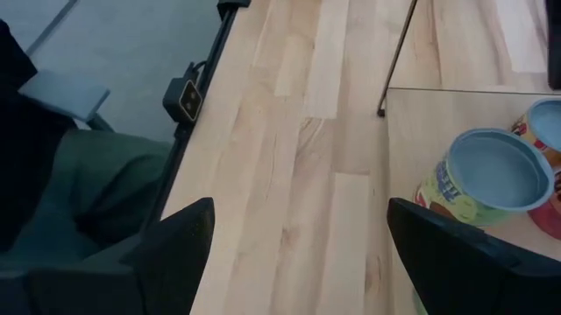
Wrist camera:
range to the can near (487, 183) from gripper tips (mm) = 160
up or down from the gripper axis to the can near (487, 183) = down
